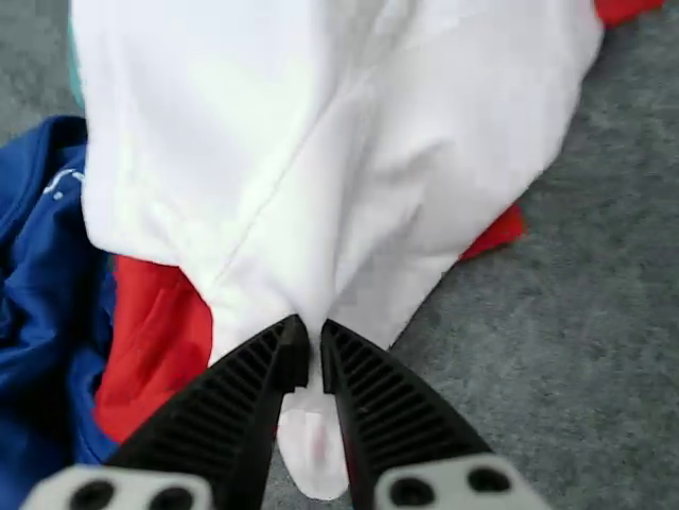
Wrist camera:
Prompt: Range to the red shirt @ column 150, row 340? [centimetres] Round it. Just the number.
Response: 16

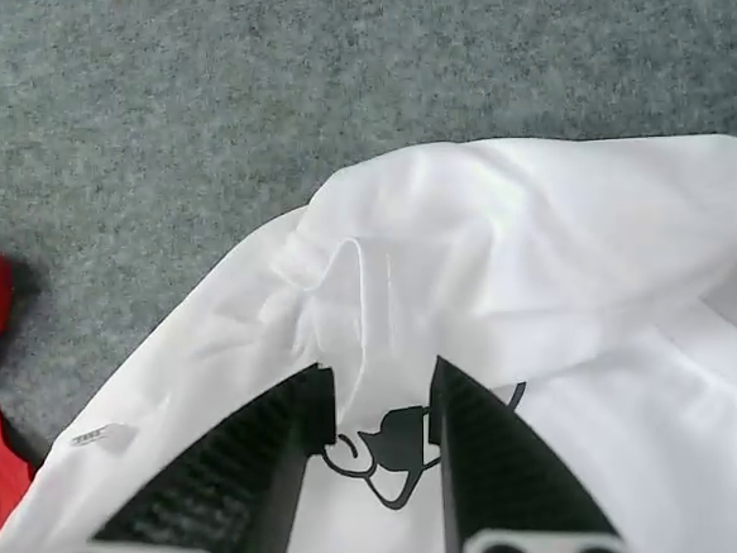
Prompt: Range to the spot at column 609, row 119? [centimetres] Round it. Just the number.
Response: 21

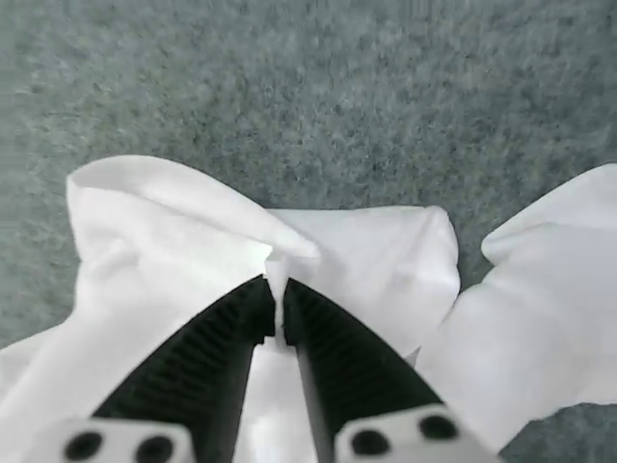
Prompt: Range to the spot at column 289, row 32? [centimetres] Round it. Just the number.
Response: 16

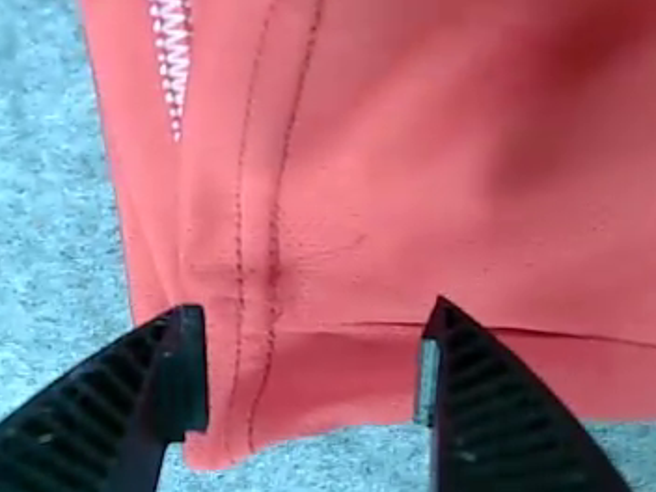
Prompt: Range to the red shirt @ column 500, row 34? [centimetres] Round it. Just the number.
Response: 14

